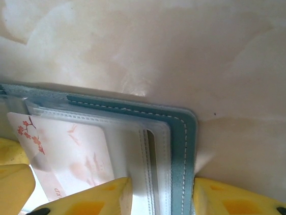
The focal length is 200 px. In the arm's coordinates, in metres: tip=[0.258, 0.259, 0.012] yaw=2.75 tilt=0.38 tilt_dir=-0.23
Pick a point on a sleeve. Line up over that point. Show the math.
Sleeve: pixel (71, 154)
Where the gripper would land: (164, 186)
Gap right in the picture: about -0.049 m
Gap up in the picture: about 0.007 m
Picture right, in the arm's axes = (cos(yaw), sin(yaw)) = (cos(2.75), sin(2.75)) = (-0.924, 0.382)
Picture up, in the arm's axes = (-sin(yaw), cos(yaw)) = (-0.382, -0.924)
Move = gap right * picture right + gap up * picture up = -0.049 * (-0.924, 0.382) + 0.007 * (-0.382, -0.924) = (0.043, -0.025) m
Goal = tip + move = (0.258, 0.259) + (0.043, -0.025) = (0.301, 0.234) m
Length of the move = sqrt(0.043^2 + (-0.025)^2) = 0.050 m
Lined up already (within 0.02 m)? 0.050 >= 0.02, so no
